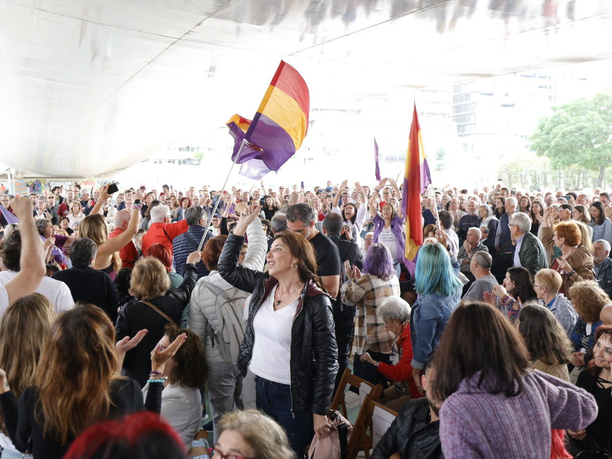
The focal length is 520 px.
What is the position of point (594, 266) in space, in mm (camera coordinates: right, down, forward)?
(3528, 450, 6258)

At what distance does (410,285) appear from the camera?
21.2 ft

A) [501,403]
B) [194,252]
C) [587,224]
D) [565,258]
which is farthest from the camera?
[587,224]

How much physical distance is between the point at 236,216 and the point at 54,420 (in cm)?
823

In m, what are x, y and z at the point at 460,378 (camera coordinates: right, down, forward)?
(0.54, 0.52, 1.80)

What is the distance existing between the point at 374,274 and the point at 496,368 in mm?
2829

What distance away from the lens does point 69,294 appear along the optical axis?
352cm

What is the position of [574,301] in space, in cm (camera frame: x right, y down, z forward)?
(205, 55, 392)

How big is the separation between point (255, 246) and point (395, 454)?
1.99 meters

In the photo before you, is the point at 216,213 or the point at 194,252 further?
the point at 216,213

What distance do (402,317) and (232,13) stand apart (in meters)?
3.63

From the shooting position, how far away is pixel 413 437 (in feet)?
7.94

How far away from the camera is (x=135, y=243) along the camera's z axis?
7.09m

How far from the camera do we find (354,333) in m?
4.75

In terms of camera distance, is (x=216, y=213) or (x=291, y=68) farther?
(x=216, y=213)

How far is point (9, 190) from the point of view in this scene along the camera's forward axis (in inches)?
1230

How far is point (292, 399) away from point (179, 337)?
2.58 ft

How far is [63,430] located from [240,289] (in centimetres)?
192

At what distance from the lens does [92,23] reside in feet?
19.1

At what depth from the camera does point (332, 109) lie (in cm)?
4302

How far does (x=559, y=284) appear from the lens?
4.27 metres

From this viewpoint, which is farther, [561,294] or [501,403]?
[561,294]

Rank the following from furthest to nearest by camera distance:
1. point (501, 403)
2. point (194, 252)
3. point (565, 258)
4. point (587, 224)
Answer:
1. point (587, 224)
2. point (565, 258)
3. point (194, 252)
4. point (501, 403)
